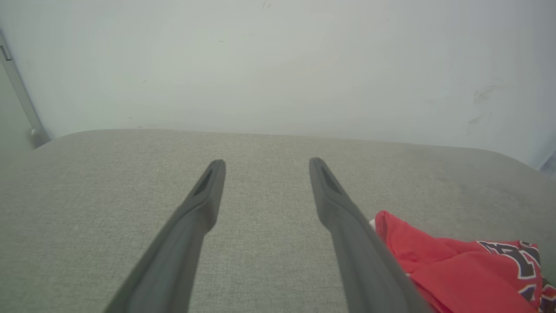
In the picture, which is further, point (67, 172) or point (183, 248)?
point (67, 172)

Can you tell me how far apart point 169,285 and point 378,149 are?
46.4 centimetres

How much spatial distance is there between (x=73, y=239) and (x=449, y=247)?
394 millimetres

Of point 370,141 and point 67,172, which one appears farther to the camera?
point 370,141

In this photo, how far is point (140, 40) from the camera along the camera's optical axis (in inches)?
20.56

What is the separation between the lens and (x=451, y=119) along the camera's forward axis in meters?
0.709

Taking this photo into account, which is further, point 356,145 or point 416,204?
point 356,145

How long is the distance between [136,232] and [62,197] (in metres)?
0.123

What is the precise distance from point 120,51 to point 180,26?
6.86 inches

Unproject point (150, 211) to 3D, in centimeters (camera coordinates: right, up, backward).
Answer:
(-14.6, -7.3, -24.2)

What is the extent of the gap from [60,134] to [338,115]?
2.881 feet

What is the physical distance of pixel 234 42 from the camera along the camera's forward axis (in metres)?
0.541

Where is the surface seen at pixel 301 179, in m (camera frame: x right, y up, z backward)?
(0.036, -0.046, -0.322)

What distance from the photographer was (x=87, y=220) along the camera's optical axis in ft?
0.733

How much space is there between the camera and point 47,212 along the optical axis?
0.227 metres

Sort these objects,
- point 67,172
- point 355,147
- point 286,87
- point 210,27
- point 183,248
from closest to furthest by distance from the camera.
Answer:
point 183,248 → point 67,172 → point 355,147 → point 210,27 → point 286,87

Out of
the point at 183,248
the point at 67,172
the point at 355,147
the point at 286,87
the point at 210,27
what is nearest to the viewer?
the point at 183,248

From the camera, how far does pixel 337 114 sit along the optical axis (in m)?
0.665

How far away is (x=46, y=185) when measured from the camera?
26.3 cm

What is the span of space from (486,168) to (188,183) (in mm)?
580

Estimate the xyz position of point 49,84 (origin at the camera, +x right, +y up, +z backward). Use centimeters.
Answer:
(-63.8, 17.9, -55.9)

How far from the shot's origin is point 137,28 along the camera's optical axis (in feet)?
1.667

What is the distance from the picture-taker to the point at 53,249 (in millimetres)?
192
